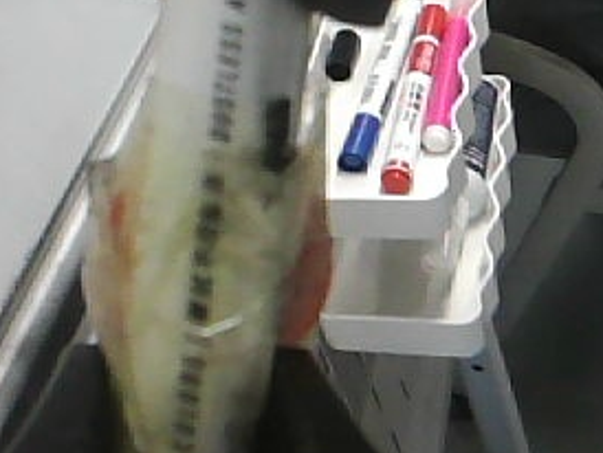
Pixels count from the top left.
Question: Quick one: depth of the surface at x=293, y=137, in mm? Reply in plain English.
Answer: The range from the camera to the surface at x=293, y=137 is 102mm.

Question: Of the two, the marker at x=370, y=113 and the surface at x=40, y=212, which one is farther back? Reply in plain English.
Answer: Comparing the marker at x=370, y=113 with the surface at x=40, y=212, the object at greater depth is the marker at x=370, y=113.

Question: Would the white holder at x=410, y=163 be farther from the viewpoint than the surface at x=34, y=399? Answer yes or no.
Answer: yes

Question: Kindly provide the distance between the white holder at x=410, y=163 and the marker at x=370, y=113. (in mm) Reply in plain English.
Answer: The distance from the white holder at x=410, y=163 to the marker at x=370, y=113 is 50mm.

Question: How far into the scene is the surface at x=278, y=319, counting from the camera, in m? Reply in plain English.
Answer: The z-distance from the camera to the surface at x=278, y=319 is 0.108m.

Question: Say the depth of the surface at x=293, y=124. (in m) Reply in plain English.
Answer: The surface at x=293, y=124 is at a depth of 0.101m.

